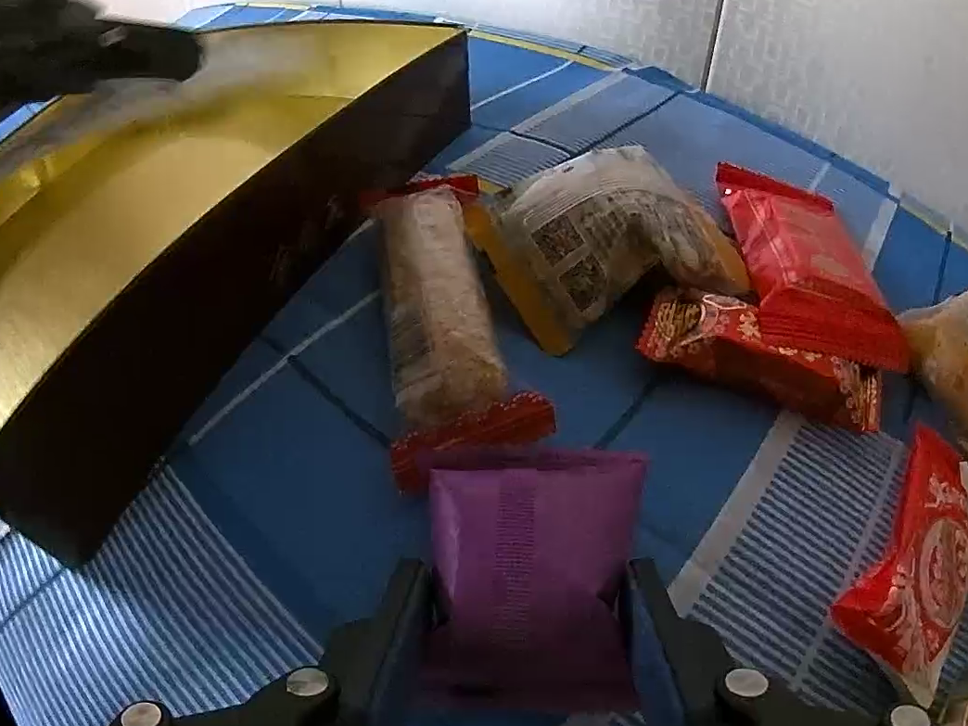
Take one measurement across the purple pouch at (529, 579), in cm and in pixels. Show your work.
True size ≈ 3.3 cm
Endpoints: (439, 576), (619, 583)
Size in the image = √((619 − 439)² + (583 − 576)²) = 180 px
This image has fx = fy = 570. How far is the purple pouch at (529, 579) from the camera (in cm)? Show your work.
Depth = focal length × true size / size in the image = 570 × 3.3 / 180 = 10.4 cm
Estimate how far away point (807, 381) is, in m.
0.155
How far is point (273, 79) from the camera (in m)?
0.282
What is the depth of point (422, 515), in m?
0.142
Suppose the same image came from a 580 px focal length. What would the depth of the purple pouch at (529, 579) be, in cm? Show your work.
Depth = focal length × true size / size in the image = 580 × 3.3 / 180 = 10.6 cm
